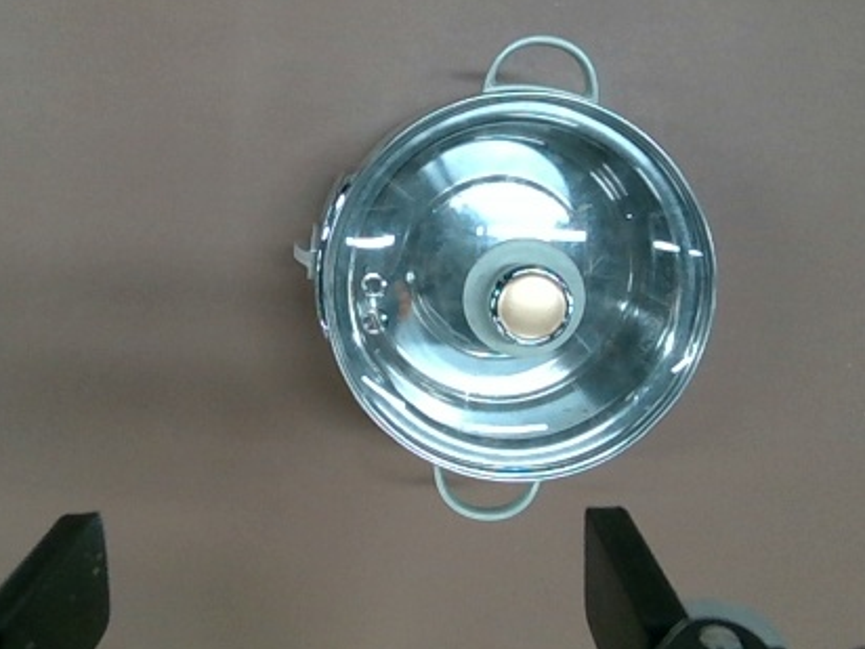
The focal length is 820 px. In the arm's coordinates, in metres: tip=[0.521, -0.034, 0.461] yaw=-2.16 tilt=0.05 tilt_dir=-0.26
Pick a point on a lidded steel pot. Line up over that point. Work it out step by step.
Lidded steel pot: pixel (521, 301)
Where the gripper would land: (386, 288)
Offset right in the image: about 0.076 m
Offset up in the image: about 0.000 m
Image right, in the arm's axes = (cos(yaw), sin(yaw)) = (cos(-2.16), sin(-2.16)) = (-0.556, -0.831)
Image up, in the arm's axes = (-sin(yaw), cos(yaw)) = (0.831, -0.556)
Move = offset right * image right + offset up * image up = 0.076 * (-0.556, -0.831) + 0.000 * (0.831, -0.556) = (-0.042, -0.063) m
Goal = tip + move = (0.521, -0.034) + (-0.042, -0.063) = (0.479, -0.097) m
Length of the move = sqrt((-0.042)^2 + (-0.063)^2) = 0.076 m
Lined up before moving (within 0.02 m)? 0.076 >= 0.02, so no
